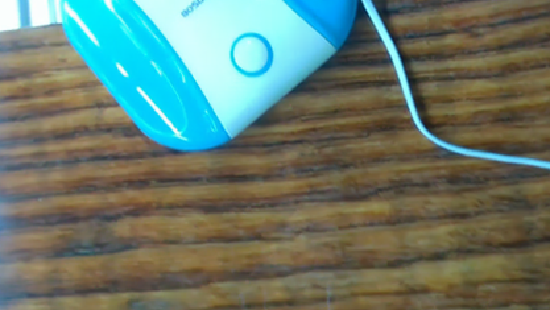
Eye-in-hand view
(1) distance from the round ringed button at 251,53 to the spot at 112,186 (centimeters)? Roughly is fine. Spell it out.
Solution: Thirteen centimetres
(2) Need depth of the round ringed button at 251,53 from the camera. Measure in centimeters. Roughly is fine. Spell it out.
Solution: Thirty-seven centimetres
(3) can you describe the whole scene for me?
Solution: a wood-grain surface with streaky brown lines fills most of the view, and much of it is empty. near the top there's a shiny rounded device in blue and white, partly cut off by the edge of the photo, with a ringed circle and some dark lettering on it. a thin pale cord curves away to the right side.
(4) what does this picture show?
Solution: a glossy blue and white plastic device and a thin white cord on a brown wood-grain surface.
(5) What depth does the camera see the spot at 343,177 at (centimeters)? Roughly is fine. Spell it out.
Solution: Thirty-nine centimetres
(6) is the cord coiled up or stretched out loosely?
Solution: stretched out loosely
